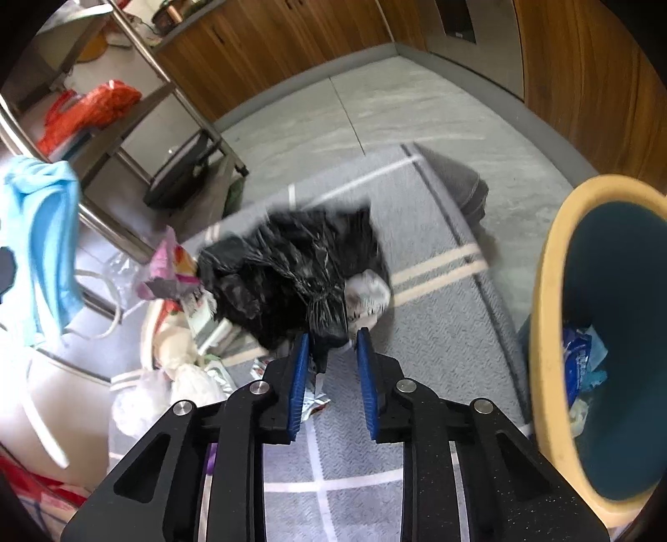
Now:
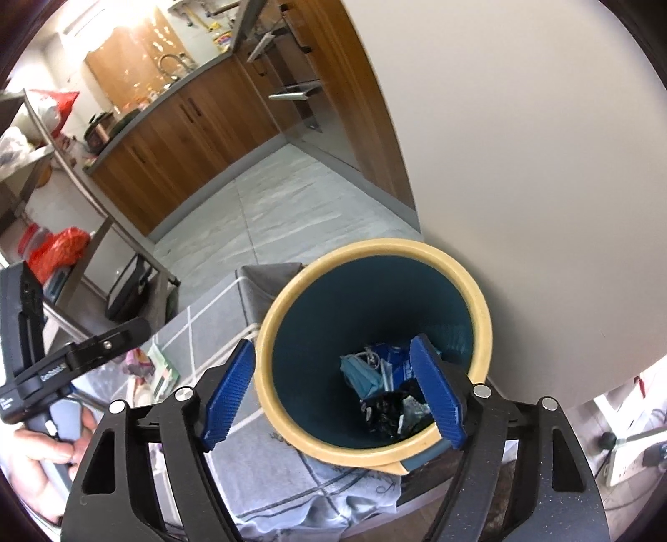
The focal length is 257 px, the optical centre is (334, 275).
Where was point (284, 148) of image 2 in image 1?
[393, 59]
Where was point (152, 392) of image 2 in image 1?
[193, 334]
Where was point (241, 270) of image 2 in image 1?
[414, 147]
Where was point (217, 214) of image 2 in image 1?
[307, 106]
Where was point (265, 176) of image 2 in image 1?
[373, 78]
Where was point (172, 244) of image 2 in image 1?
[242, 133]
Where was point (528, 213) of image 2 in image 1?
out of view
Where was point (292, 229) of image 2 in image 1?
[418, 136]
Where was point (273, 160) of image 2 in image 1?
[381, 66]
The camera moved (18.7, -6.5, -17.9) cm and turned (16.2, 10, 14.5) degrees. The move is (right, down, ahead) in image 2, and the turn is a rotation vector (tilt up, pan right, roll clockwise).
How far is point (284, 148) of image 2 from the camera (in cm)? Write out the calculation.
Same point in image 1: (393, 59)
Lens distortion: too large to triangulate
Estimated depth: about 151.9 cm
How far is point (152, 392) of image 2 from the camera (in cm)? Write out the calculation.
Same point in image 1: (193, 334)
Lens distortion: too large to triangulate
Estimated depth: about 34.0 cm
